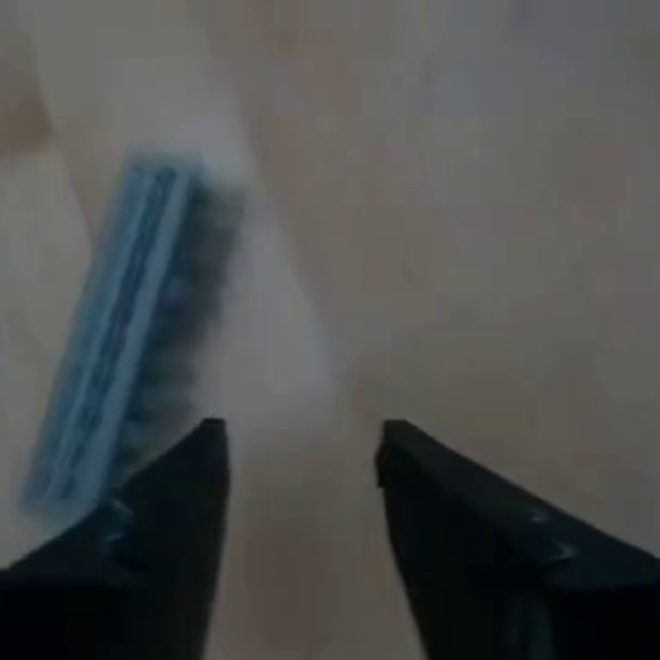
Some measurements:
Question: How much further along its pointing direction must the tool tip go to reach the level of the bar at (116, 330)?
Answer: about 3.0 cm

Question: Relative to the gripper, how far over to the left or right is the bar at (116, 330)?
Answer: left by 4.0 cm

